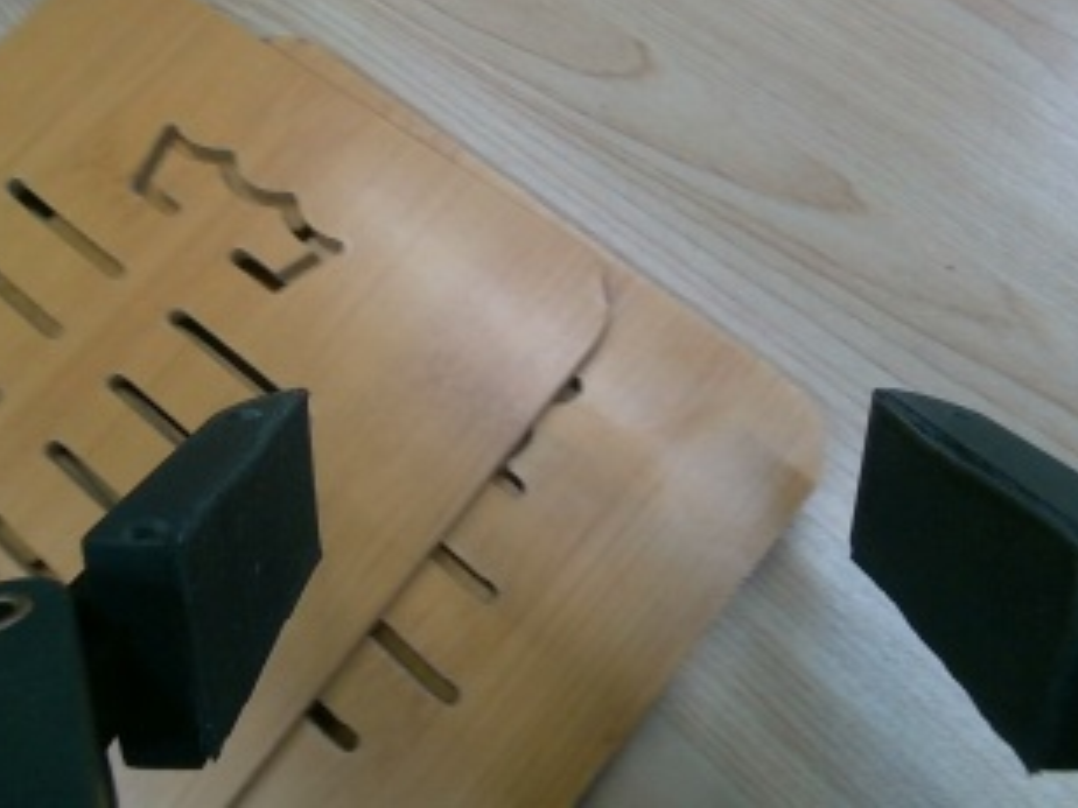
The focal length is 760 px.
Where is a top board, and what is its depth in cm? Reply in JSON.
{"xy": [134, 320], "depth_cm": 13.8}
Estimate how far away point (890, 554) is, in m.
0.084
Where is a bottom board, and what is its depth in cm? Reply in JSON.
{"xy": [659, 477], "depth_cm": 12.3}
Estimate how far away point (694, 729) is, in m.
0.117
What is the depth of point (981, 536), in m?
0.071
